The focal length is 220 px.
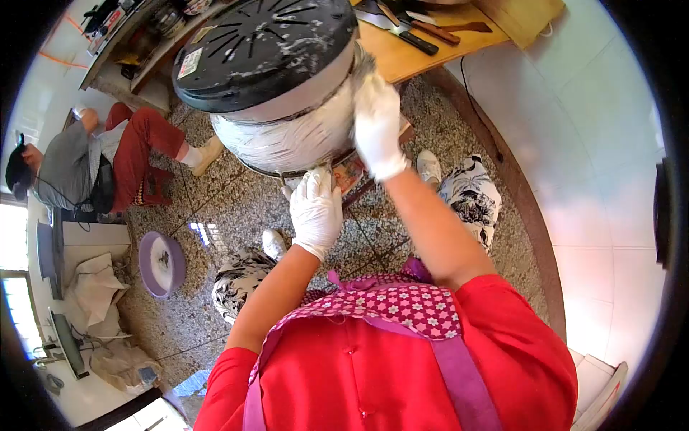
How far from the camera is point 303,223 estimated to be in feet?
1.21

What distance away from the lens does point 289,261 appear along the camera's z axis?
13.32 inches

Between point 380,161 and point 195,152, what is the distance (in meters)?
0.96

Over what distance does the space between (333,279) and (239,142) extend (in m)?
0.25

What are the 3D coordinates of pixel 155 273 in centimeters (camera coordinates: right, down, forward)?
(-101.5, 33.7, 90.7)

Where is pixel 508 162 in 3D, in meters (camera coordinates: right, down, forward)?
(0.801, -0.240, 0.773)

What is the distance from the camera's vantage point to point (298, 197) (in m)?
0.37

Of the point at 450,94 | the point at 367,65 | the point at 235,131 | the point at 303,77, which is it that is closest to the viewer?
the point at 303,77

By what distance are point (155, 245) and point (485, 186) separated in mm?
1384

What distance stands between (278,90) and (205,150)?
0.95m

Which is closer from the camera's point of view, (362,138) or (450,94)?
(362,138)

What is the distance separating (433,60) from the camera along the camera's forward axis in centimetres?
38.2

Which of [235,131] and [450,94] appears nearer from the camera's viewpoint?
[235,131]

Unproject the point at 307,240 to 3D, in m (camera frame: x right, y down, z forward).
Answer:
(-0.048, 0.044, 0.369)

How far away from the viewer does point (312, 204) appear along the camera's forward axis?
0.36 m

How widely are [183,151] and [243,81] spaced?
86.8 centimetres

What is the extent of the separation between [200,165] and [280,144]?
2.866 feet

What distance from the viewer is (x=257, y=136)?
0.29m

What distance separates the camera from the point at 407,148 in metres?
0.83

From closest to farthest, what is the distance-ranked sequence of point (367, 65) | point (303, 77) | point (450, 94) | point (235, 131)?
point (303, 77)
point (367, 65)
point (235, 131)
point (450, 94)

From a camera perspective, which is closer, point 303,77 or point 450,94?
point 303,77

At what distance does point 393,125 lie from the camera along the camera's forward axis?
0.931ft

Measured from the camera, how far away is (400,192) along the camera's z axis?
292mm
